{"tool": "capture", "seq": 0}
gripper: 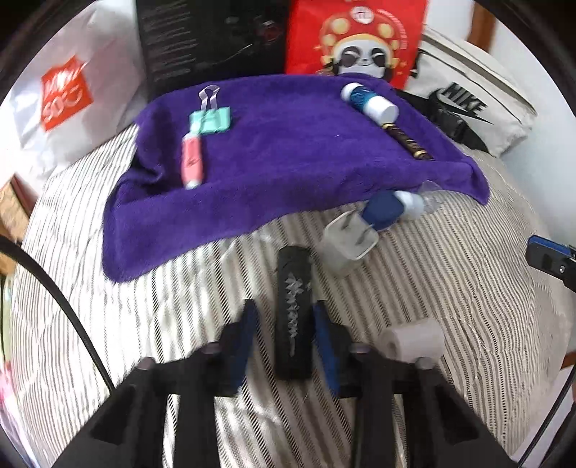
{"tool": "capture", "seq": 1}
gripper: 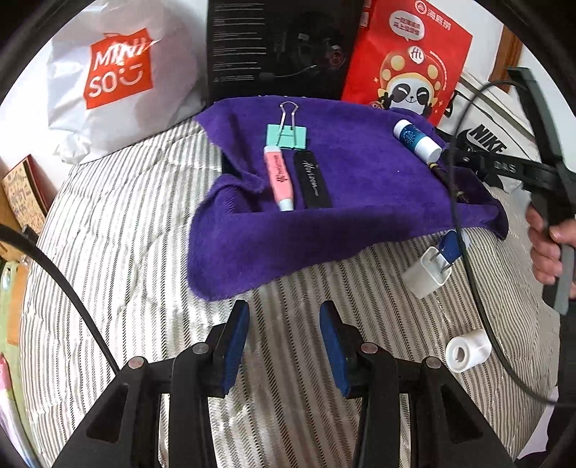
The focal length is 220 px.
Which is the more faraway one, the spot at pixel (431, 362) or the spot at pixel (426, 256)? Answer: spot at pixel (426, 256)
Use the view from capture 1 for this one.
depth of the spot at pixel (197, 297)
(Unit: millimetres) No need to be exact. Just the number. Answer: 134
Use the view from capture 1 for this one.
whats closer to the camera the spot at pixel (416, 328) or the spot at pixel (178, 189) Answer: spot at pixel (416, 328)
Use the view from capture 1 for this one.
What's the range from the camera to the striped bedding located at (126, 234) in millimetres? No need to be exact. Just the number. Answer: 153
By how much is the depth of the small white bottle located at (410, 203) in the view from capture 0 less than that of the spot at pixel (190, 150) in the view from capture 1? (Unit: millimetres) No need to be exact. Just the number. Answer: 71
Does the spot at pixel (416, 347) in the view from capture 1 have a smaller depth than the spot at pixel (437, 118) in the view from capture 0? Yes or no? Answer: yes
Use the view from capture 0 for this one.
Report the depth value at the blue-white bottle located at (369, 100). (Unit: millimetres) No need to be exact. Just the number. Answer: 216
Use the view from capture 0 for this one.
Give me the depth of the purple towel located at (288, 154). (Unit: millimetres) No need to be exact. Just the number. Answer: 188
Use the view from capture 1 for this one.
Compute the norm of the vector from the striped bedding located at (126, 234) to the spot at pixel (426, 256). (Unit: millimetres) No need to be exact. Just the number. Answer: 239
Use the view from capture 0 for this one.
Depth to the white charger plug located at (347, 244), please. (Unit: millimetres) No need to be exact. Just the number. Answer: 121
